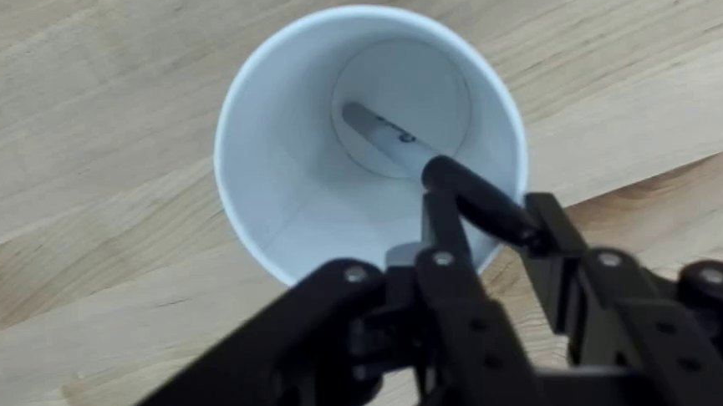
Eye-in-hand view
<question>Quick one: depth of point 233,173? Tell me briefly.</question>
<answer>From the lens, point 233,173 is about 183 millimeters away.</answer>
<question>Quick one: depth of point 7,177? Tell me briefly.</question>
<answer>From the lens, point 7,177 is about 315 millimeters away.</answer>
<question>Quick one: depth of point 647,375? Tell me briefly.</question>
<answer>From the lens, point 647,375 is about 89 millimeters away.</answer>
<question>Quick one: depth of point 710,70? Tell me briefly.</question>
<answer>From the lens, point 710,70 is about 249 millimeters away.</answer>
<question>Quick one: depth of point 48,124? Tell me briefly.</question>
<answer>From the lens, point 48,124 is about 302 millimeters away.</answer>
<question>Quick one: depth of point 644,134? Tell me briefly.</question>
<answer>From the lens, point 644,134 is about 261 millimeters away.</answer>
